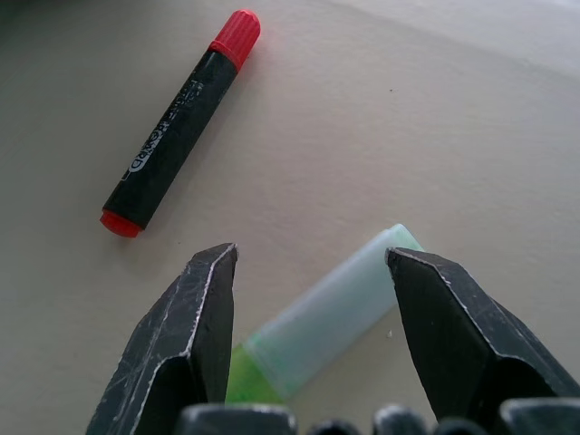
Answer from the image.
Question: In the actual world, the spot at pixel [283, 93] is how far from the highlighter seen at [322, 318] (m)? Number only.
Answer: 0.103

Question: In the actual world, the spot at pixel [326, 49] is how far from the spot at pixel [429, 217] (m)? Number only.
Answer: 0.096

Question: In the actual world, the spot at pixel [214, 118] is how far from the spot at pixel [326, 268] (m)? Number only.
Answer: 0.085

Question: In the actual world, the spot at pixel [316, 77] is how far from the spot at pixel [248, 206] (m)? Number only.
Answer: 0.072

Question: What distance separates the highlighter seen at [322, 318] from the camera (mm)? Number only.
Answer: 129

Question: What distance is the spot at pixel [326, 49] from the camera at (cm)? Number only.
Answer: 17.6

